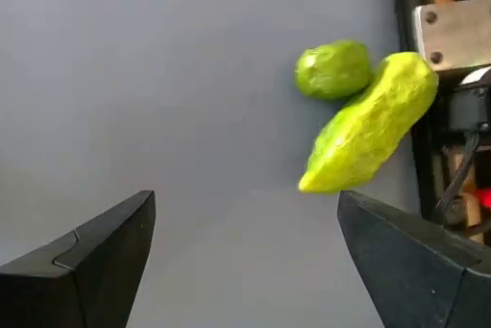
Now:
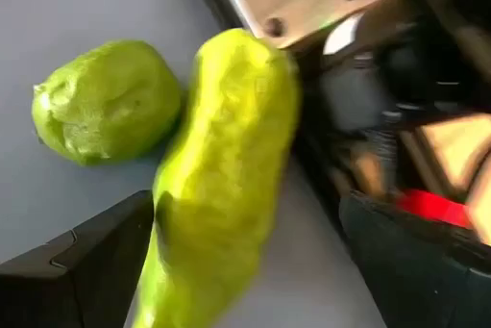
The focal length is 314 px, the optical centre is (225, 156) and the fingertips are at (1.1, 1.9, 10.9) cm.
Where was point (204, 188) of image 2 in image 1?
[368, 123]
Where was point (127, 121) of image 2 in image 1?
[343, 80]
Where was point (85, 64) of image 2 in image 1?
[338, 48]
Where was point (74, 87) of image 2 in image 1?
[331, 56]
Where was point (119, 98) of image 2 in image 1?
[345, 68]
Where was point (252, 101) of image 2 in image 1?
[407, 92]
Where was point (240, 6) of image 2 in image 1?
[420, 40]
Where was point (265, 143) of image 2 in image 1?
[405, 116]
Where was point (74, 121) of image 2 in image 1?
[322, 71]
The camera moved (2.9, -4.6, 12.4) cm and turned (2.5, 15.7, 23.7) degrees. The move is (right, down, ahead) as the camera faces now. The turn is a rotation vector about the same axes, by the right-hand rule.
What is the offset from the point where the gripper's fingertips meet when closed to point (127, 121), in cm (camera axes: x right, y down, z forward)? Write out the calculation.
Same point in image 1: (343, 80)
Lens distortion: small
Without the rotation = (343, 80) rotated by (-2.5, -15.7, -23.7) degrees = (219, 76)
Parallax in x = 219 - 127 = 92 px
Pixels from centre = 219 - 225 = -6 px
Depth = (focal length · move right - pixels from centre · move ahead) / parallax = (314 · 2.9 - (-6) · 12.4) / 92 = (910.6 - (-74.4)) / 92 = 985 / 92 = 10.7 cm
Right of the camera = (x - centre x) · depth / focal length = (127 - 225) · 10.7 / 314 = -3.3 cm
Down from the camera = (y - centre y) · depth / focal length = (121 - 156) · 10.7 / 314 = -1.2 cm
From the fingertips = (right, down, depth) - fingertips = (-3.3, -1.2, 10.7) - (1.1, 1.9, 10.9) = (-4.4, -3.1, -0.2) cm
Between the fingers? no
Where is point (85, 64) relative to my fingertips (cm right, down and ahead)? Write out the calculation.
Same point in image 1: (338, 48)
Lens distortion: small
Without the rotation = (338, 48) rotated by (-2.5, -15.7, -23.7) degrees = (202, 49)
Parallax in x = 202 - 85 = 117 px
Pixels from centre = 202 - 225 = -23 px
Depth = (focal length · move right - pixels from centre · move ahead) / parallax = (314 · 2.9 - (-23) · 12.4) / 117 = (910.6 - (-285.2)) / 117 = 1195.8 / 117 = 10.2 cm
Right of the camera = (x - centre x) · depth / focal length = (85 - 225) · 10.2 / 314 = -4.5 cm
Down from the camera = (y - centre y) · depth / focal length = (64 - 156) · 10.2 / 314 = -3.0 cm
From the fingertips = (right, down, depth) - fingertips = (-4.5, -3.0, 10.2) - (1.1, 1.9, 10.9) = (-5.6, -4.9, -0.7) cm
Between the fingers? no
